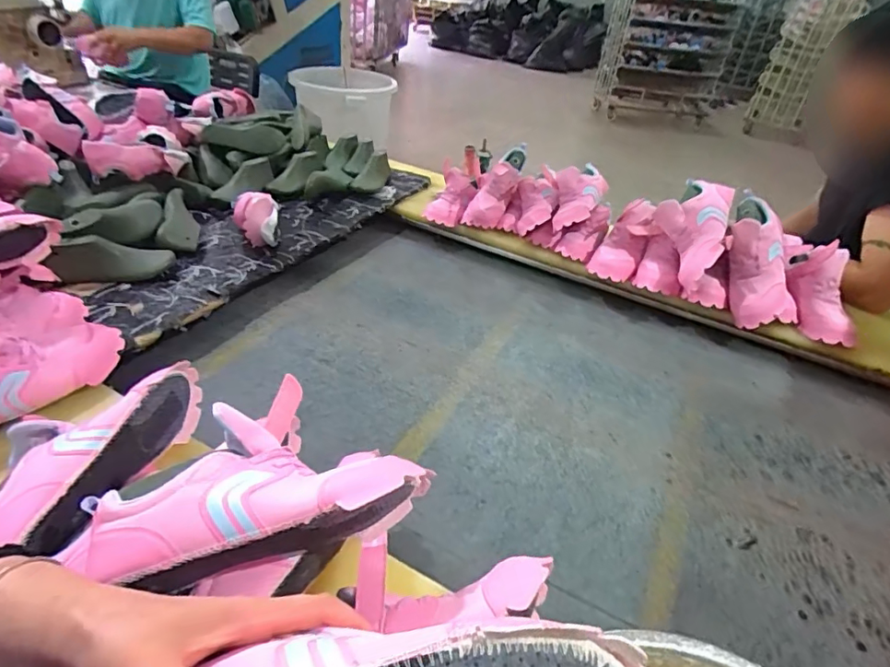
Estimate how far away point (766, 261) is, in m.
0.993
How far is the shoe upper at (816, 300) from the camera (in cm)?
99.6
